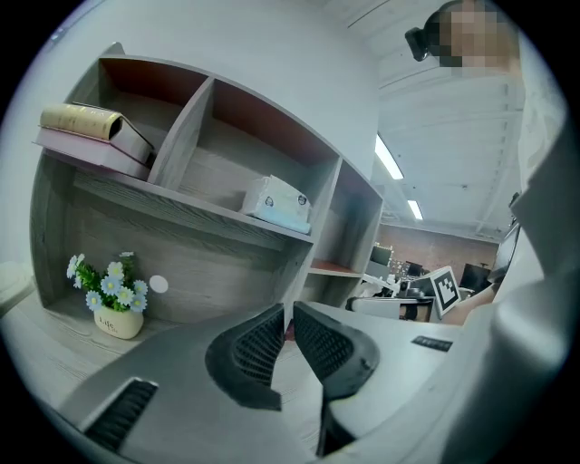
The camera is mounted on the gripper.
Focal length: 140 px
depth reading for the point at (344, 214) - 51 centimetres.
line length the point at (416, 206) to the point at (253, 111) - 428 centimetres.
sensor-to-point at (339, 271) distance - 36 centimetres.
est. distance the point at (206, 118) to the point at (334, 303) - 67 centimetres.
the point at (334, 303) camera range - 47 centimetres.
farther one between the point at (206, 118) and the point at (416, 206) - The point at (416, 206).
